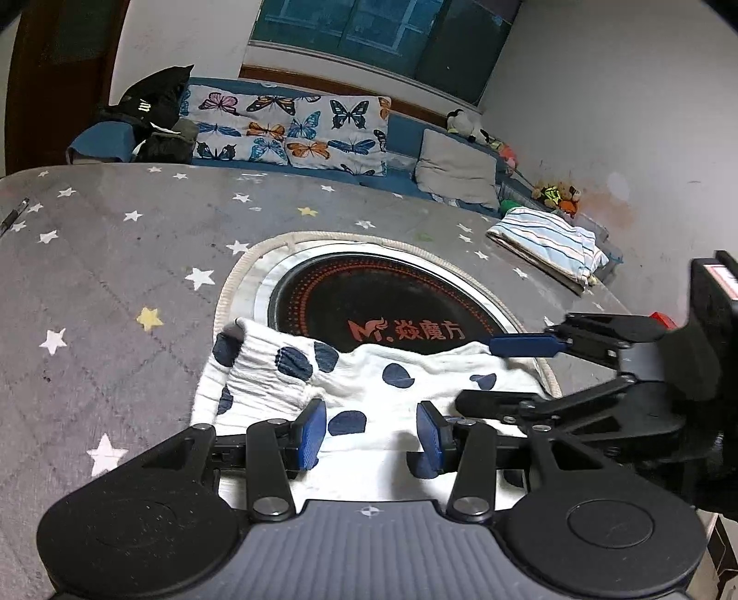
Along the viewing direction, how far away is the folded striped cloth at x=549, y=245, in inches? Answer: I'd say 21.2 inches.
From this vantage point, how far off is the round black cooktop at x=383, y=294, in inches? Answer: Depth: 12.7 inches.
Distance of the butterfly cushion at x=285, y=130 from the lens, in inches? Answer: Roughly 59.5 inches.
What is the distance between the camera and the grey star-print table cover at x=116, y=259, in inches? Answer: Around 9.1 inches.
